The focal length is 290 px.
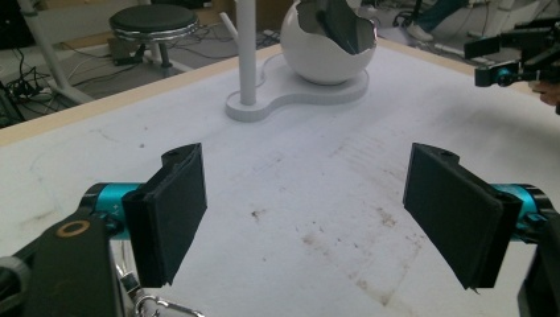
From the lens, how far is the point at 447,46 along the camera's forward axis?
2506mm

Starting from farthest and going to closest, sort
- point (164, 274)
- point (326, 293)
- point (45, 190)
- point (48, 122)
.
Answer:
point (48, 122), point (45, 190), point (326, 293), point (164, 274)

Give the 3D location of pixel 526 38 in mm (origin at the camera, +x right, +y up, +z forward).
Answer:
(294, 143, 341)

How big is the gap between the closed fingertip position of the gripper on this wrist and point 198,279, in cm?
13.8

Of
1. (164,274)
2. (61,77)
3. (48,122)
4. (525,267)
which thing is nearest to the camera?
(164,274)

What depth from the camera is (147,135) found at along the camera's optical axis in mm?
327

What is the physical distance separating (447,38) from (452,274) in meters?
3.101

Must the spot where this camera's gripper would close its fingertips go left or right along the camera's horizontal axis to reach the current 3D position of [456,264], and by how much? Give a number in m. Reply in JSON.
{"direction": "right", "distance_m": 0.040}

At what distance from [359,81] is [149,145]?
0.310 m

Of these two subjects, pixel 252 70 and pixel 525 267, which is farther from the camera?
pixel 252 70

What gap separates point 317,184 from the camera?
0.929ft

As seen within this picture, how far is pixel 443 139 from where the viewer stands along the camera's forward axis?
1.166ft

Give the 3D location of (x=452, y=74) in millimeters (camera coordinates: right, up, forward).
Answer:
(310, 151, 513)

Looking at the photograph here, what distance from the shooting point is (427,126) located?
0.376 m

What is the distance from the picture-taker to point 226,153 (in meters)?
0.309

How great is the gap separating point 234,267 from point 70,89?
1714 millimetres

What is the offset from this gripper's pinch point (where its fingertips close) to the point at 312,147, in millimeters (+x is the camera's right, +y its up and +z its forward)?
(27, 20, 214)

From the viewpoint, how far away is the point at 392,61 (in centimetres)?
54.3

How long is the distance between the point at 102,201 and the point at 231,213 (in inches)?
6.91

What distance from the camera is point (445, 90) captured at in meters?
0.461

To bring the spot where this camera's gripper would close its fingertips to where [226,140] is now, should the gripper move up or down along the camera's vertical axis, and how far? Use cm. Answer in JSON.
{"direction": "up", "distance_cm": 2.8}

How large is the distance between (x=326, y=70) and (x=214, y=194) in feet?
0.742

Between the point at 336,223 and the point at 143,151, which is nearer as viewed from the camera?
the point at 336,223

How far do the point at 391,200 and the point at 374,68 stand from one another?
1.046 feet

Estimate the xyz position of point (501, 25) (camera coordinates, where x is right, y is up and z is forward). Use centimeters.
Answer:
(166.2, 100.0, 213.9)

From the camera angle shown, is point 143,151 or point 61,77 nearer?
point 143,151

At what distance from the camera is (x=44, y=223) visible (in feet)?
0.758
